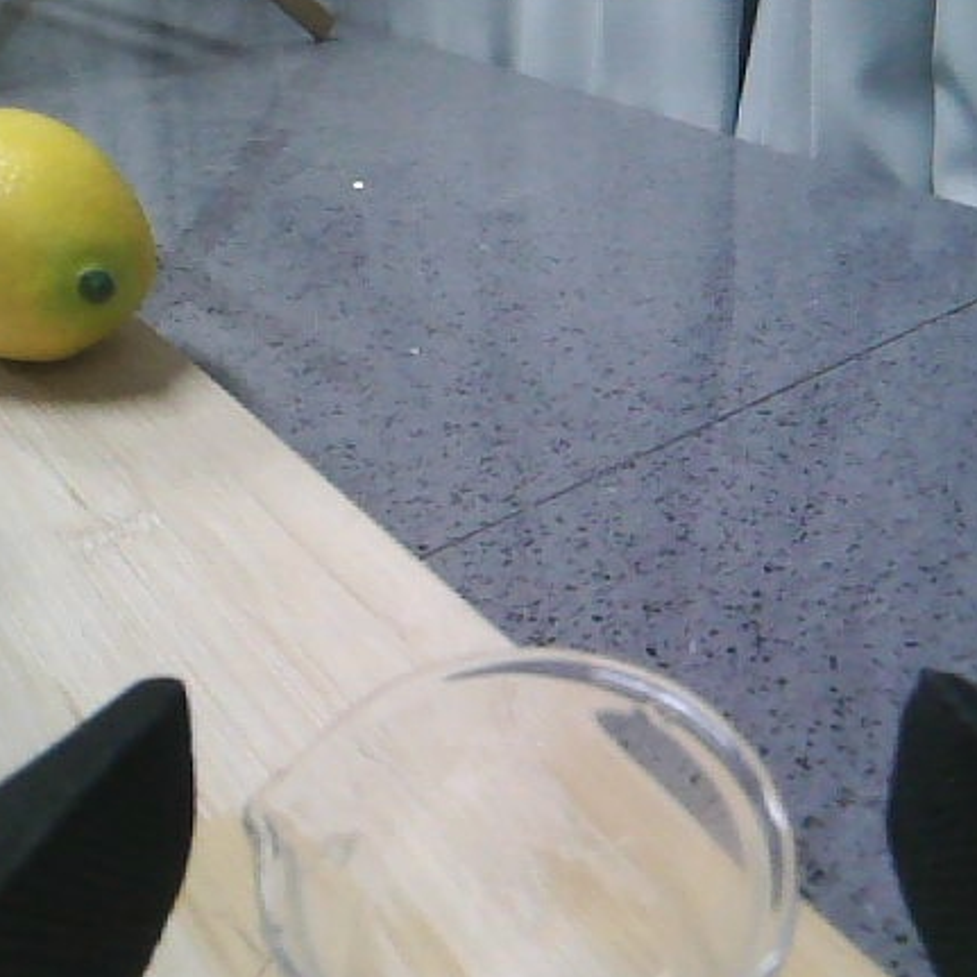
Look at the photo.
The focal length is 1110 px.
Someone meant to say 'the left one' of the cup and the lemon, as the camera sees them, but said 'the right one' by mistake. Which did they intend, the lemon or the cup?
the lemon

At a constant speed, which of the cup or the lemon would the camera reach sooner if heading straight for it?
the cup

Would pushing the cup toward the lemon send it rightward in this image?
no

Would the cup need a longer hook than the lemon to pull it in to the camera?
no

